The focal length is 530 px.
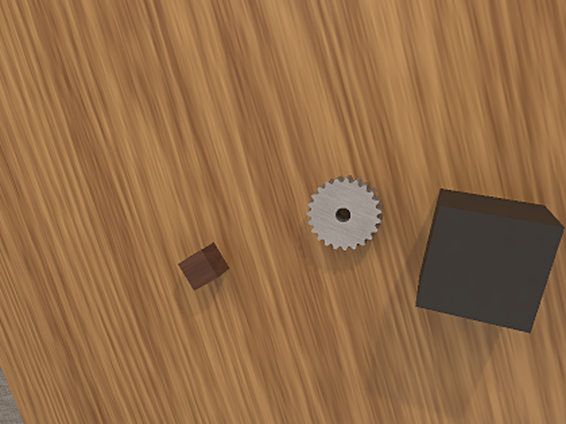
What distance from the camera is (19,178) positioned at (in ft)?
1.36

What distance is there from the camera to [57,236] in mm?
417

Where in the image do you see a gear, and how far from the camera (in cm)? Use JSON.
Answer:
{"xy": [352, 201], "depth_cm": 33.2}

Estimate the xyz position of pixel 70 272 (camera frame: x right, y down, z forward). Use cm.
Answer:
(-17.4, 5.0, 42.0)

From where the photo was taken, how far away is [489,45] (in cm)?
31.2

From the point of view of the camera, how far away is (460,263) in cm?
28.2

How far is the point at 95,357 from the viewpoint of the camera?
43.1 centimetres

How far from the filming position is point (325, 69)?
336mm

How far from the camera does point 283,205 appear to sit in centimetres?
36.0

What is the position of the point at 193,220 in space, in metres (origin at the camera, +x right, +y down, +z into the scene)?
(-0.065, 0.006, 0.381)

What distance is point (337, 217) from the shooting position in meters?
0.34

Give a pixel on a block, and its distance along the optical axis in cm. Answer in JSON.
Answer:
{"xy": [488, 259], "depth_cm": 27.8}
